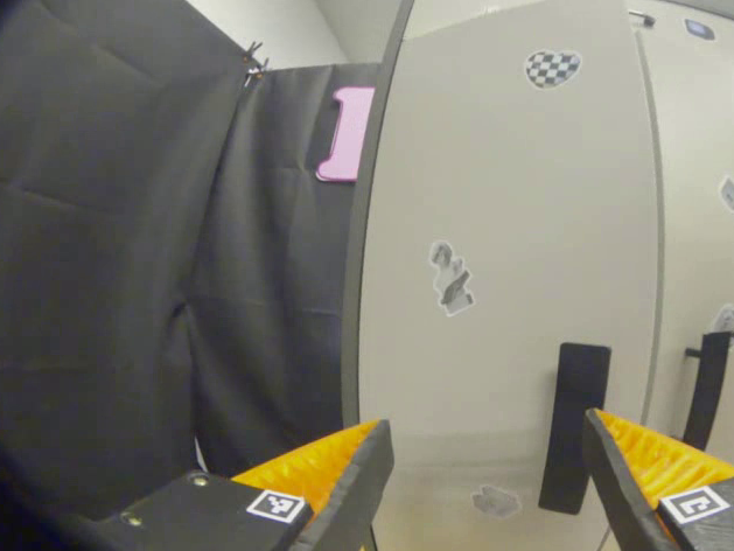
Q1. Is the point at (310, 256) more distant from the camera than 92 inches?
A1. No.

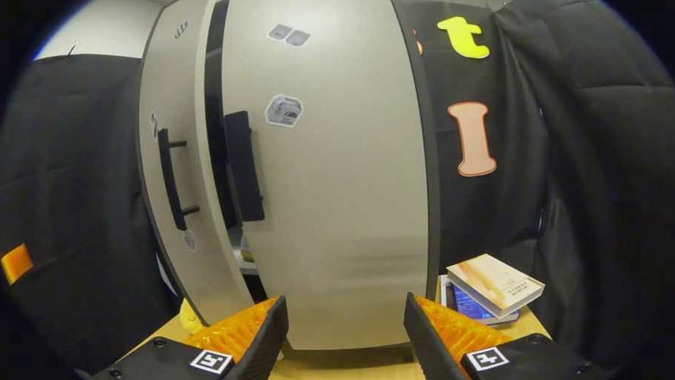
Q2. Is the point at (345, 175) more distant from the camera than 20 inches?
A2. No.

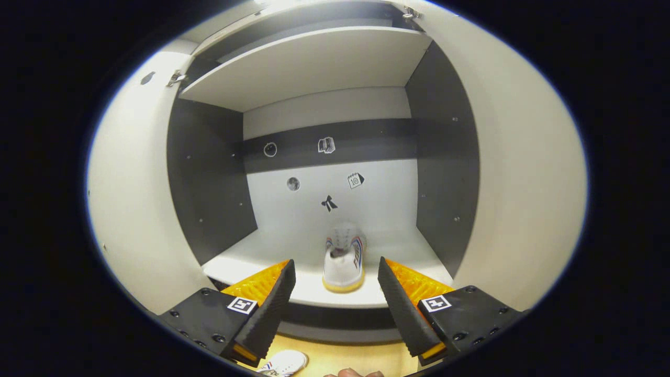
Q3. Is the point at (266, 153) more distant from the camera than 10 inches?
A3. Yes.

